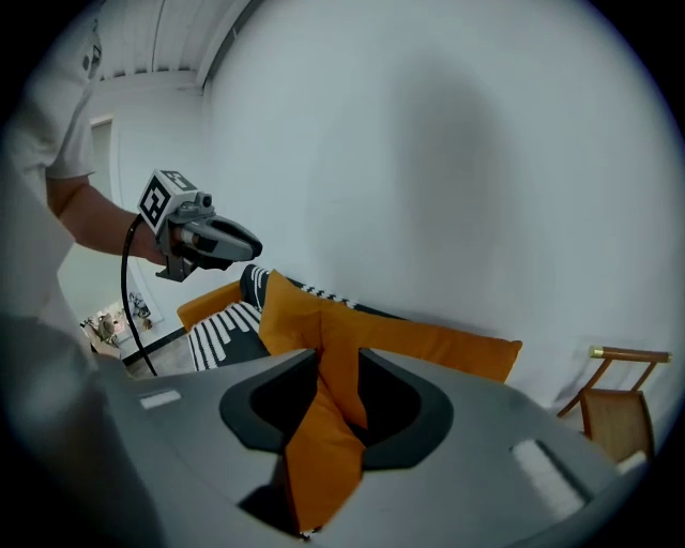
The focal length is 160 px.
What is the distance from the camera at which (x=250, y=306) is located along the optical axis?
3.672 ft

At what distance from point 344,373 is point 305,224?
1.801 ft

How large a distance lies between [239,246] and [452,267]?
44.6 centimetres

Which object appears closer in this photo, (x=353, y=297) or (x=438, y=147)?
(x=438, y=147)

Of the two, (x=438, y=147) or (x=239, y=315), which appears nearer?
(x=438, y=147)

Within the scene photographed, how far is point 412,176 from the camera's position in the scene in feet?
1.101

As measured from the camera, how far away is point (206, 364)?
0.635 m

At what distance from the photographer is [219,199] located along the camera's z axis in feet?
3.948

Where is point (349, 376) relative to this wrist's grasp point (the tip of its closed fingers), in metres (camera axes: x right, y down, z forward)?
(0.031, 0.214, 0.268)

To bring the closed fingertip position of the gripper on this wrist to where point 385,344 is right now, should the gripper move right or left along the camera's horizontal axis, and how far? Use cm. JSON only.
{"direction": "right", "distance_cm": 11.6}

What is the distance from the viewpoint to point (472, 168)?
0.247 m

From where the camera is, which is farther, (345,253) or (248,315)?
(248,315)

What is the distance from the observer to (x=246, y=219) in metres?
0.985

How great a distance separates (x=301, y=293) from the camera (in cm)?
60.8

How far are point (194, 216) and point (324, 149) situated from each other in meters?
0.448

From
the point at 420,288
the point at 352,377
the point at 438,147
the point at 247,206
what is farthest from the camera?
the point at 247,206

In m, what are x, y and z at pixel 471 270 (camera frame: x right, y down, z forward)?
(0.316, -0.006, 0.326)

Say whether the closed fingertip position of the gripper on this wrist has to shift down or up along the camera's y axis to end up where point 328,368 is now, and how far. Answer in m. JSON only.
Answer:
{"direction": "down", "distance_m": 0.211}

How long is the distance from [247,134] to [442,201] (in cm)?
105.1

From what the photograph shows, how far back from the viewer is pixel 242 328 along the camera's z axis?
90.0 cm

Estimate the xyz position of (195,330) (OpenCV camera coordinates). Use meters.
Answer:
(-1.024, 0.406, 0.877)

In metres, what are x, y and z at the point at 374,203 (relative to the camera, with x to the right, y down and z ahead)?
(0.095, -0.194, 0.427)

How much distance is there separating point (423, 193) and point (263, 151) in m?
0.766

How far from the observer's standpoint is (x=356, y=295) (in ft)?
1.962

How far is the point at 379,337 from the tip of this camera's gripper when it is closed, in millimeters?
307

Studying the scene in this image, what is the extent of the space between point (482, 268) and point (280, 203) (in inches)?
30.91

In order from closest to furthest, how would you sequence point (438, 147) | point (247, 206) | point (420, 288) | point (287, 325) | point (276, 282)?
point (438, 147)
point (420, 288)
point (287, 325)
point (276, 282)
point (247, 206)
